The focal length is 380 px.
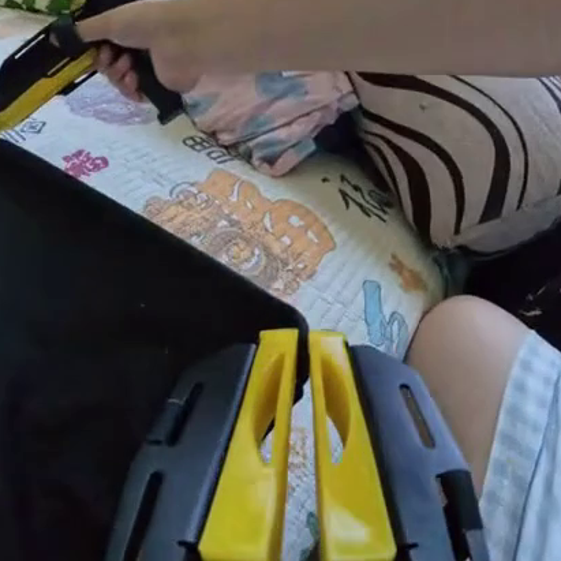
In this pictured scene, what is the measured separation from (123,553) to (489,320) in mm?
341

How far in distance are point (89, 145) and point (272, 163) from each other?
0.722 ft

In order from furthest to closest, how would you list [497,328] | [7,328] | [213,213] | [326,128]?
[326,128], [213,213], [497,328], [7,328]

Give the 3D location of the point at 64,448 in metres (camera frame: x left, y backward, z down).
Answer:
(0.131, -0.195, 0.096)

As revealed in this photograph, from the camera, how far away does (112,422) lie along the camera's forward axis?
21.7 centimetres

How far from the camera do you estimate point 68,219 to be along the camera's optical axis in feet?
1.008

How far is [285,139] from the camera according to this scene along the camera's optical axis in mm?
471

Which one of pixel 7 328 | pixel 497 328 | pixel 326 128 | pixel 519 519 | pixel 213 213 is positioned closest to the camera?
pixel 519 519

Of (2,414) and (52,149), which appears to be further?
(52,149)

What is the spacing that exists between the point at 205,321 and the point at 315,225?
201 mm

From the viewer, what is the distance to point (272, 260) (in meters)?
0.369

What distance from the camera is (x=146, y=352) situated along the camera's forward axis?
10.11 inches

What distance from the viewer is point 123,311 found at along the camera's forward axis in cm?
27.0

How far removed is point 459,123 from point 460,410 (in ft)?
1.038

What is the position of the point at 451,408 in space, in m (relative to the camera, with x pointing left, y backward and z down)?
(-0.129, -0.260, 0.095)

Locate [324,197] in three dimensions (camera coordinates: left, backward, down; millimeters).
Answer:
(-55, -483, -107)

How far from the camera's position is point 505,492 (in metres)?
0.191

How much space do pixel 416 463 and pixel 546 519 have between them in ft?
0.625

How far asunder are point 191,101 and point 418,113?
0.292 meters

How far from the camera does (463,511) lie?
0.060 metres

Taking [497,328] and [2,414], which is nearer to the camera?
[2,414]

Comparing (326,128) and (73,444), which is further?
(326,128)

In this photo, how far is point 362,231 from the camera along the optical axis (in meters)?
0.461
